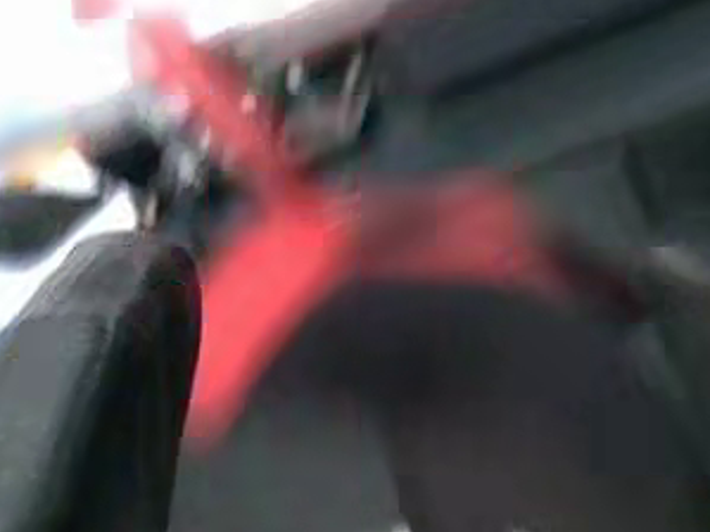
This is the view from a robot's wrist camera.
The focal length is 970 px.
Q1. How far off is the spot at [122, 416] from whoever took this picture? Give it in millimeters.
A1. roughly 69mm

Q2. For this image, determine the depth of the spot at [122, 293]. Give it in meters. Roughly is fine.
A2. roughly 0.08m

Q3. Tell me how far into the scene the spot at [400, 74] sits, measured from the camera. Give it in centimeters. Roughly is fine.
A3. roughly 81cm

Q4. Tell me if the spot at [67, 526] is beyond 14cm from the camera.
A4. nope

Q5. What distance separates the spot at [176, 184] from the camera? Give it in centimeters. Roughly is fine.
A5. roughly 85cm

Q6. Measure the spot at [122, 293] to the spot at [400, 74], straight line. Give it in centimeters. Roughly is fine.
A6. roughly 75cm

